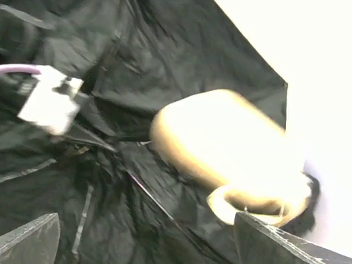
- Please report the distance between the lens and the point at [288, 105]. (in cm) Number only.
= 75.1
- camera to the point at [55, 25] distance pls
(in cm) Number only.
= 57.8
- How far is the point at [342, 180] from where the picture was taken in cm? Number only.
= 67.9
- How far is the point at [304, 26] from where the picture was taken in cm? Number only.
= 69.6
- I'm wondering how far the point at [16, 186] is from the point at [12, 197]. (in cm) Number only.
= 1.8
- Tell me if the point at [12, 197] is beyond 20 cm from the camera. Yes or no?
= yes
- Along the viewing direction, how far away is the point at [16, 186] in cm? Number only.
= 52.7
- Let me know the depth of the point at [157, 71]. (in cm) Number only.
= 62.3
